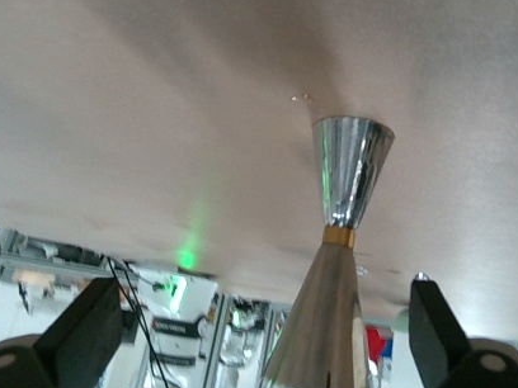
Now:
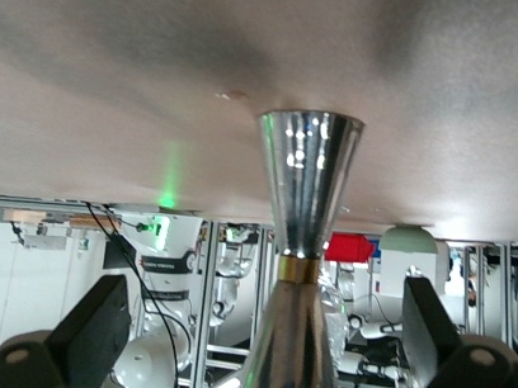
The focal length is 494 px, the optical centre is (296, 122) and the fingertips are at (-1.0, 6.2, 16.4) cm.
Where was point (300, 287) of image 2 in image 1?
[342, 249]
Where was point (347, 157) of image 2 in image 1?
[381, 159]
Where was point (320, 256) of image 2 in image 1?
[356, 229]
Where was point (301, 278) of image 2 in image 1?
[342, 242]
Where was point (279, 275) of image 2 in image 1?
[324, 239]
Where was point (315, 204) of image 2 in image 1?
[355, 187]
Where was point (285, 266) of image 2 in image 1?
[328, 232]
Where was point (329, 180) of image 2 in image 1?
[366, 174]
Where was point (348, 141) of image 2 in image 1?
[383, 145]
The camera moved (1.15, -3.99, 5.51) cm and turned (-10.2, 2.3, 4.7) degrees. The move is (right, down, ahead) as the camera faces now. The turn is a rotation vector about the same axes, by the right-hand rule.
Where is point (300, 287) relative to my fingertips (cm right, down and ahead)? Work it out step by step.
Same point in image 1: (342, 249)
Lens distortion: small
Corrected for the turn = (342, 249) rotated by (10.2, -2.3, -4.7) degrees = (327, 155)
Shift in y = 155 − 287 = -132 px
Pixels from centre = 155 − 122 = 33 px
Depth = (focal length × move down − pixels from centre × move ahead) ÷ shift = (494 × (-3.99) − 33 × 5.51) ÷ (-132) = (-1971.06 − 181.83) ÷ (-132) = -2152.89 ÷ (-132) = 16.3 cm
Right of the camera = (x − centre x) × depth ÷ focal length = (300 − 296) × 16.3 ÷ 494 = 0.1 cm
Down from the camera = (y − centre y) × depth ÷ focal length = (287 − 122) × 16.3 ÷ 494 = 5.4 cm
Offset = (right, down, depth) − fingertips = (0.1, 5.4, 16.3) − (-1.0, 6.2, 16.4) = (1.1, -0.8, -0.1) cm
Between the fingers? yes
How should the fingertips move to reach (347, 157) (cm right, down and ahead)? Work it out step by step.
Same point in image 1: (381, 159)
Lens distortion: small
Corrected for the turn = (381, 159) rotated by (10.2, -2.3, -4.7) degrees = (360, 65)
Shift in y = 65 − 157 = -92 px
Pixels from centre = 65 − 122 = -57 px
Depth = (focal length × move down − pixels from centre × move ahead) ÷ shift = (494 × (-3.99) − (-57) × 5.51) ÷ (-92) = (-1971.06 − (-314.07)) ÷ (-92) = -1656.99 ÷ (-92) = 18.0 cm
Right of the camera = (x − centre x) × depth ÷ focal length = (347 − 296) × 18.0 ÷ 494 = 1.9 cm
Down from the camera = (y − centre y) × depth ÷ focal length = (157 − 122) × 18.0 ÷ 494 = 1.3 cm
Offset = (right, down, depth) − fingertips = (1.9, 1.3, 18.0) − (-1.0, 6.2, 16.4) = (2.9, -4.9, 1.6) cm
Between the fingers? no
